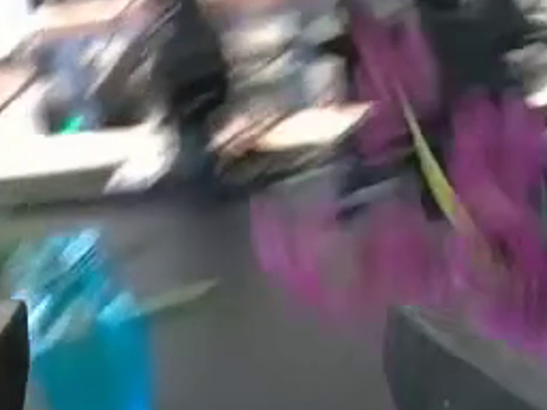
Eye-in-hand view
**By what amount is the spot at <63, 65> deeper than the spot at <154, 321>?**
124.4 centimetres.

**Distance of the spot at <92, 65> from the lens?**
184.5 centimetres.

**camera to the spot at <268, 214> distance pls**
63.8 centimetres.

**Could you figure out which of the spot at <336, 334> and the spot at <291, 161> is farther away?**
The spot at <291, 161>.

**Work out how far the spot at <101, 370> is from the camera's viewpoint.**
37.8 centimetres.

